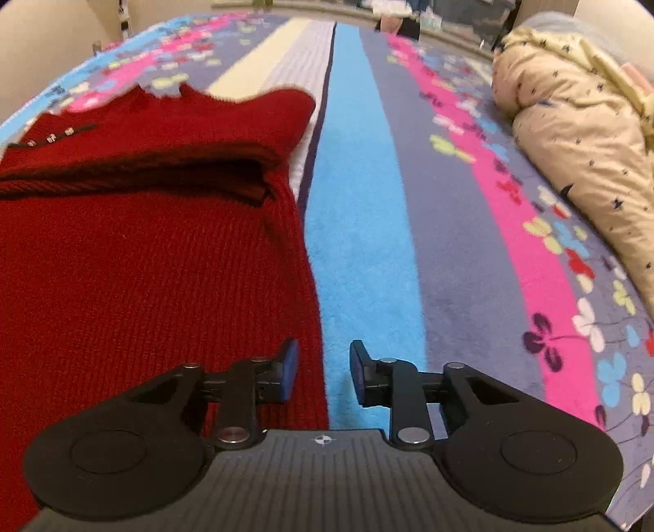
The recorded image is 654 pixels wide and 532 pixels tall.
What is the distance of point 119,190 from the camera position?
0.782ft

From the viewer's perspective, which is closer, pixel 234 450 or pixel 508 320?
pixel 234 450

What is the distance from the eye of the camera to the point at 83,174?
8.72 inches

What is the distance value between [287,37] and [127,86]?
55.7 centimetres

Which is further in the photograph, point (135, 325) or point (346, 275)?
point (346, 275)

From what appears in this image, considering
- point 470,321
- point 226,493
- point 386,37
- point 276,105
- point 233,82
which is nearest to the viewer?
point 226,493

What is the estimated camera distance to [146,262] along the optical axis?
0.203m

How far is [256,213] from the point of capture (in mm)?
245

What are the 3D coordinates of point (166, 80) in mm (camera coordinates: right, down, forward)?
(-308, -381, 454)

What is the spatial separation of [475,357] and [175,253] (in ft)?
0.807

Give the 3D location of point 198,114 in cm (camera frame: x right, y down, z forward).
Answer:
(-15.4, -19.6, 31.7)

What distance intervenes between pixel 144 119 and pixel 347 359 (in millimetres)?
336

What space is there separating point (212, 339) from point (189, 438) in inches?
5.30

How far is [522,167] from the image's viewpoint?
0.476 m

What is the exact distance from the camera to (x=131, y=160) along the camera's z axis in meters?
0.220

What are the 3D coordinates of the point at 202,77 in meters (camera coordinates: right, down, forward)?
(-0.232, -0.378, 0.467)

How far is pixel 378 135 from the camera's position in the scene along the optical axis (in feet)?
1.307

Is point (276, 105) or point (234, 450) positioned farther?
point (276, 105)

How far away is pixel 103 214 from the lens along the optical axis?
8.71 inches

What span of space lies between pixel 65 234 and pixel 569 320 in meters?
0.525

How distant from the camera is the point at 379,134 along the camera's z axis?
400 millimetres

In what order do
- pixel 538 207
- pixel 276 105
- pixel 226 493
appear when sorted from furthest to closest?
1. pixel 538 207
2. pixel 276 105
3. pixel 226 493

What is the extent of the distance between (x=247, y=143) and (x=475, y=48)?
2066 mm
